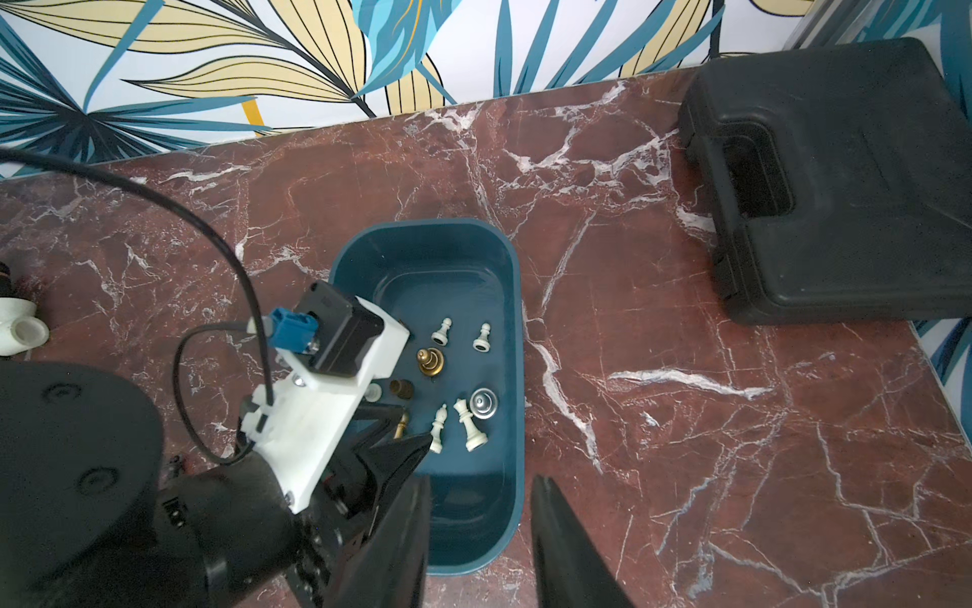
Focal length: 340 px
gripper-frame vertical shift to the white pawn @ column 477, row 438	down: 0.14 meters
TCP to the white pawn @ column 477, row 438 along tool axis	0.15 meters
